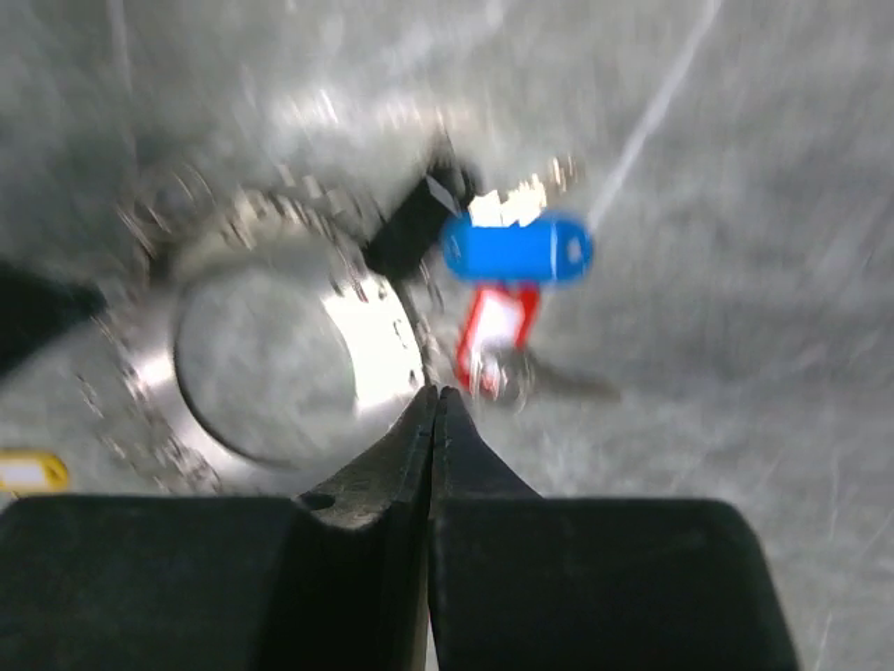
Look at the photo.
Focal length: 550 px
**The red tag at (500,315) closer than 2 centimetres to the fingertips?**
no

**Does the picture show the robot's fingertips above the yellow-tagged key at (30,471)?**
yes

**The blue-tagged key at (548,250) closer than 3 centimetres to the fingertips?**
no

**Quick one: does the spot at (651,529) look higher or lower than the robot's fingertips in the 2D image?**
lower

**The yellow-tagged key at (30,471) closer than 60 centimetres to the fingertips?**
yes

